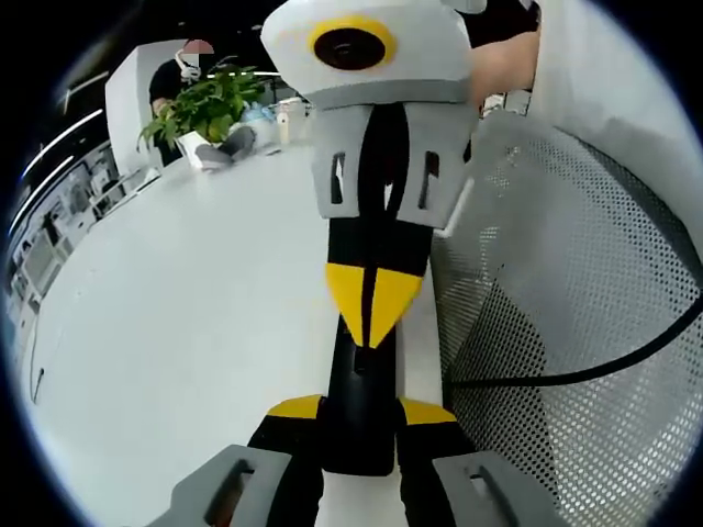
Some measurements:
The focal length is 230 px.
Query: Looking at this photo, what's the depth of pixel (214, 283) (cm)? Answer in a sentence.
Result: The depth of pixel (214, 283) is 19.0 cm.
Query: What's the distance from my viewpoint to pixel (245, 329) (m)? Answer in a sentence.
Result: The z-distance from the camera to pixel (245, 329) is 0.158 m.
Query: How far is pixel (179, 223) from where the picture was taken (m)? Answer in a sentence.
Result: In camera coordinates, pixel (179, 223) has a depth of 0.280 m.
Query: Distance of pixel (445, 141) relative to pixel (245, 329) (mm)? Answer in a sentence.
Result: The 3D distance between pixel (245, 329) and pixel (445, 141) comes to 175 mm.
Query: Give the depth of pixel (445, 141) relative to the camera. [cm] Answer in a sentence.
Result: The camera sees pixel (445, 141) at a depth of 8.3 cm.
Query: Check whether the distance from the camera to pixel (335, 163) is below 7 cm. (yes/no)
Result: no
